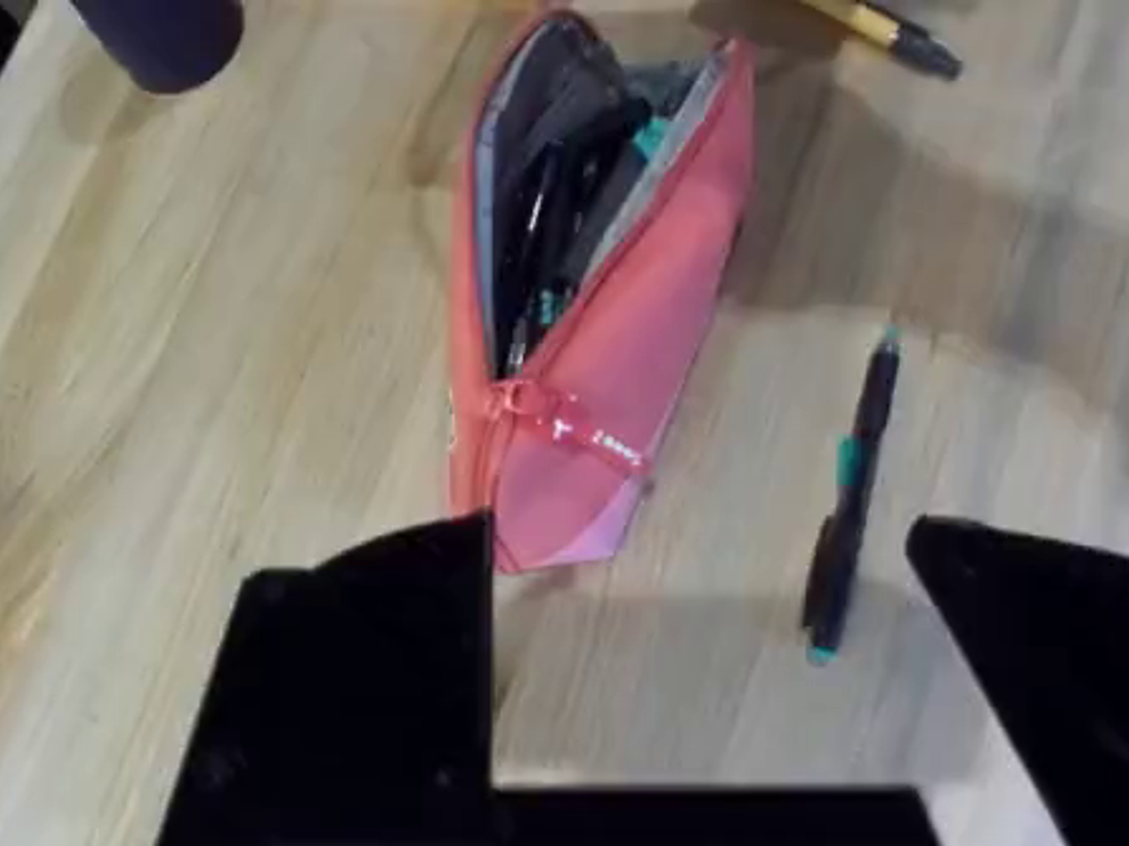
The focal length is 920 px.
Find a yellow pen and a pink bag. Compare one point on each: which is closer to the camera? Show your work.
Yellow pen: at (910, 41), depth ≈ 41.7 cm
Pink bag: at (561, 415), depth ≈ 32.7 cm
Comparison: 32.7 < 41.7
Answer: pink bag
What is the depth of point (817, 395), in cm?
39.7
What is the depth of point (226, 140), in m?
0.492
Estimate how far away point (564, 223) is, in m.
0.406
